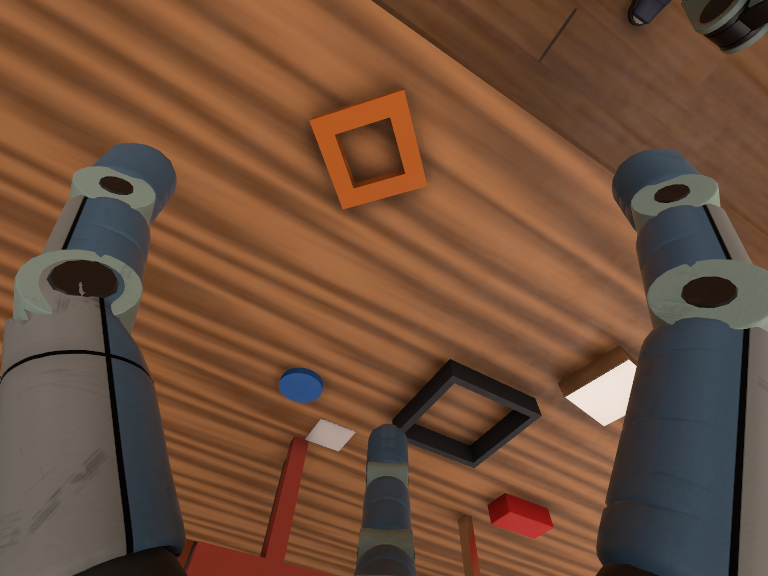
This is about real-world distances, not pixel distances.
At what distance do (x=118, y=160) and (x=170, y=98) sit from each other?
1.254ft

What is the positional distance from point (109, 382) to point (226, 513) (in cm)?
102.4

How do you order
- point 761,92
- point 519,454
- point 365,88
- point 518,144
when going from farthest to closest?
point 761,92 → point 519,454 → point 518,144 → point 365,88

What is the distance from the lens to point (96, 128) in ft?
1.388

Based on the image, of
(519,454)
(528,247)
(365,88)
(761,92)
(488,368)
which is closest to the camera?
(365,88)

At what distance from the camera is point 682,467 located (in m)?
0.049

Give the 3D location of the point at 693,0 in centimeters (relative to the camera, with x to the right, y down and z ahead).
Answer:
(63.2, -58.7, 79.5)

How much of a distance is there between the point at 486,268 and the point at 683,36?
1108mm

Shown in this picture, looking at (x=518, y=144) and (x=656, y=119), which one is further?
(x=656, y=119)

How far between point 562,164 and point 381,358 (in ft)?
1.192

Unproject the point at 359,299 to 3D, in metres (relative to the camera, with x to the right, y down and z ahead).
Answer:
(-0.034, 0.016, 0.543)

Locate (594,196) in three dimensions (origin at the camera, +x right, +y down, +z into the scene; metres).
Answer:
(0.245, -0.107, 0.453)

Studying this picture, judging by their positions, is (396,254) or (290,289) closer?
(396,254)

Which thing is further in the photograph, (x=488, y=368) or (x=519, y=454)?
(x=519, y=454)

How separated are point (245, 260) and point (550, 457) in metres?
0.656

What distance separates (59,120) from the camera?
1.375ft

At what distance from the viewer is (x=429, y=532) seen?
0.919 m

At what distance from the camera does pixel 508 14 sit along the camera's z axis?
3.444 feet

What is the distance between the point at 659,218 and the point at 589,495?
0.931 meters

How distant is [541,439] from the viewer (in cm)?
71.0

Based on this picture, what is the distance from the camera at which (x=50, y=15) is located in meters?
0.367

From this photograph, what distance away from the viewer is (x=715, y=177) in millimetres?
1281

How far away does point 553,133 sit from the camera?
41.5 cm
